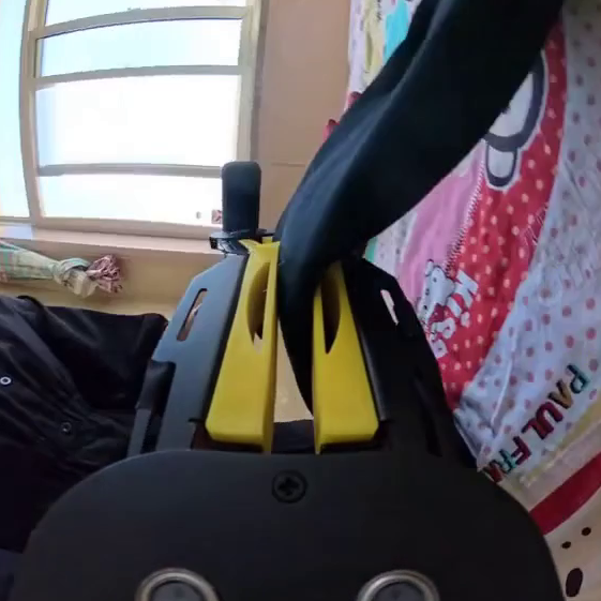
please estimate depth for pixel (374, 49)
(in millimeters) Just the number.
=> 540
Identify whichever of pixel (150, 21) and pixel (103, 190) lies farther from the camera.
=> pixel (103, 190)
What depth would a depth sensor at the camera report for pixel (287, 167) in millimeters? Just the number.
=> 1369
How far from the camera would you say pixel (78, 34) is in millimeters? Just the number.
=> 965
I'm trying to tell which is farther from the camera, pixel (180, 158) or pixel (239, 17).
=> pixel (180, 158)
